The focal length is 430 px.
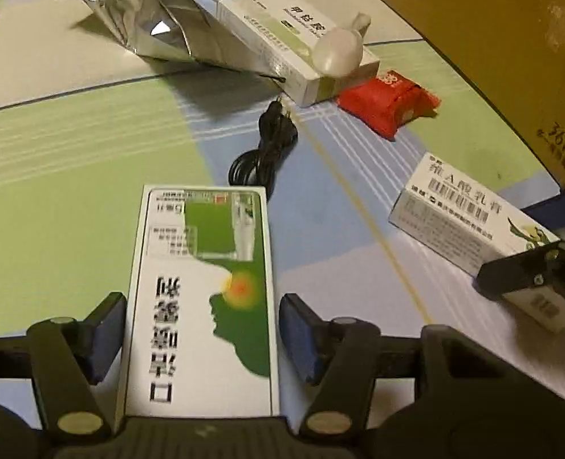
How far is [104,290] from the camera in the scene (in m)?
0.183

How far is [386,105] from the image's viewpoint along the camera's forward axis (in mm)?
265

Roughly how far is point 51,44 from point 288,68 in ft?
0.648

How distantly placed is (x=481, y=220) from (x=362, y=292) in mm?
74

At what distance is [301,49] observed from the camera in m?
0.280

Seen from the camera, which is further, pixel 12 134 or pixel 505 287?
pixel 12 134

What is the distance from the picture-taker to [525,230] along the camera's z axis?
0.677 feet

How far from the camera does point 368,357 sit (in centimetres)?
8.8

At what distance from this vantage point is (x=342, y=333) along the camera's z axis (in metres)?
0.104

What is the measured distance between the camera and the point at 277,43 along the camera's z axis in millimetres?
280

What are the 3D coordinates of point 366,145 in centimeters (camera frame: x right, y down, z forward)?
(5.5, -5.3, 26.8)

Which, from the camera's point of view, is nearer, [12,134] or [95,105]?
[12,134]

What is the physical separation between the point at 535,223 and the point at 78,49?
0.342 meters

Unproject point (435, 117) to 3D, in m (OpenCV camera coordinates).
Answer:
(0.118, -0.081, 0.299)

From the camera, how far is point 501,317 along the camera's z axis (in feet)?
0.687

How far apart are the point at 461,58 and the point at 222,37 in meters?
0.219

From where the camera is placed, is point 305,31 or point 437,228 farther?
point 305,31

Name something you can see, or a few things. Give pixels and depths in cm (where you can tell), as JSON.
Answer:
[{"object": "silver foil pouch", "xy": [168, 24], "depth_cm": 22.8}, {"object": "open cardboard carton", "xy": [498, 24], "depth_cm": 28.0}, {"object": "red packet", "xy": [387, 101], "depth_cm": 26.6}, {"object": "black cable", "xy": [265, 154]}]
